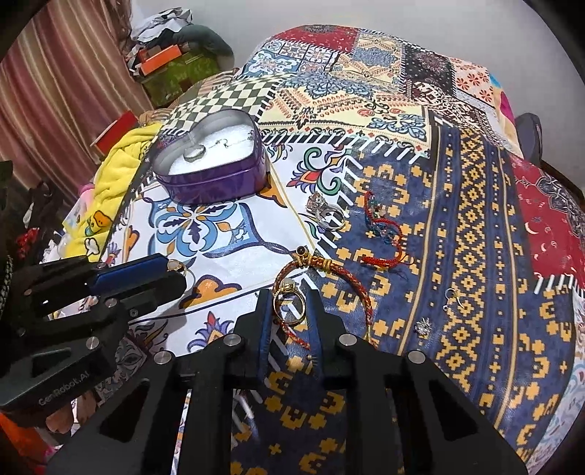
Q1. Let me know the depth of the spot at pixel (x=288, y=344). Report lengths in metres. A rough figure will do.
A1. 0.11 m

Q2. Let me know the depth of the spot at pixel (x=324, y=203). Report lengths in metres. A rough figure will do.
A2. 0.16 m

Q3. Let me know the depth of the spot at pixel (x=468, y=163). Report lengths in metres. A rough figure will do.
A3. 0.13 m

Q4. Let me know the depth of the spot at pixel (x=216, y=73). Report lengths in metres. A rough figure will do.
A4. 1.31 m

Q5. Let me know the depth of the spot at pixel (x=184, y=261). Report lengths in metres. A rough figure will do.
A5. 0.15 m

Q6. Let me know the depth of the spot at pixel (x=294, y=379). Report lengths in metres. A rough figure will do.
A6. 0.10 m

